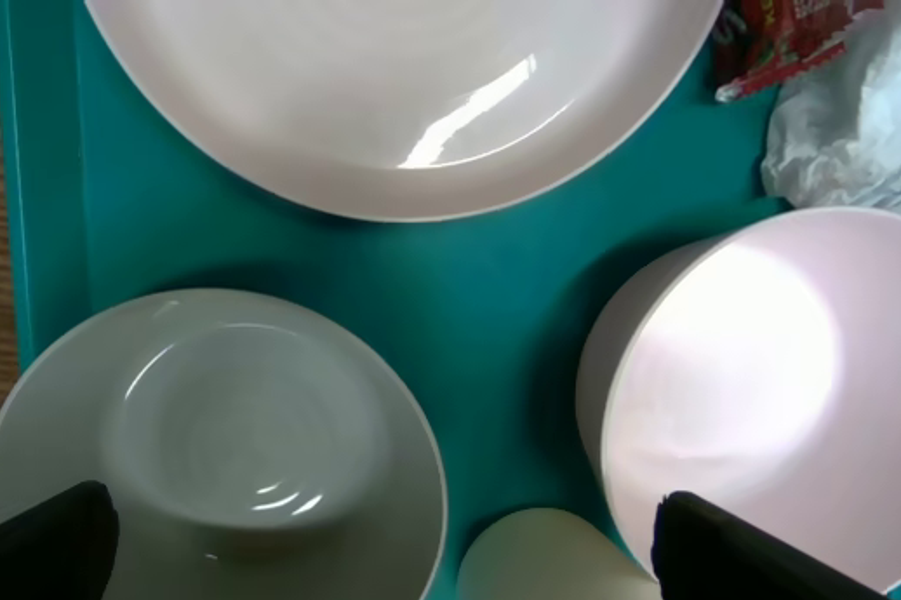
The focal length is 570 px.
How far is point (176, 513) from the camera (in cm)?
19.1
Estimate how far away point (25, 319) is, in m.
0.166
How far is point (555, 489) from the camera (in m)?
0.201
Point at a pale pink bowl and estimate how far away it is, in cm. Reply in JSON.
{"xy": [771, 383], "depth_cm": 19.8}
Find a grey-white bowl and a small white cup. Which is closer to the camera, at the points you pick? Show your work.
Grey-white bowl: at (214, 454), depth ≈ 18.9 cm
Small white cup: at (552, 574), depth ≈ 15.9 cm
Compare the depths: 15.9 < 18.9
Answer: small white cup
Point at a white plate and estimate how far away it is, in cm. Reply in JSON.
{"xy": [404, 87], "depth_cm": 17.3}
